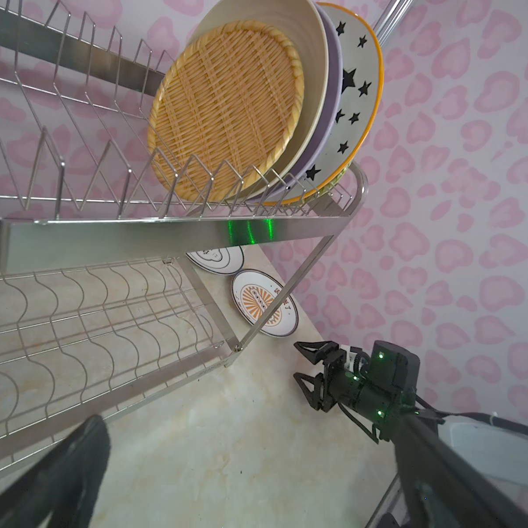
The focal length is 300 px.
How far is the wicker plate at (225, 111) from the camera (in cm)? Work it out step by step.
Real size: about 13.4 cm
Edges: (222, 25), (227, 160)
Size in pixels = sqrt((227 - 222)^2 + (160 - 25)^2) = 135 px
Depth = focal length * real size / size in pixels = 300 * 13.4 / 135 = 29.8 cm
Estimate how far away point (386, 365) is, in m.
0.481
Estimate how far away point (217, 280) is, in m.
0.740
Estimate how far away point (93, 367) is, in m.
0.453
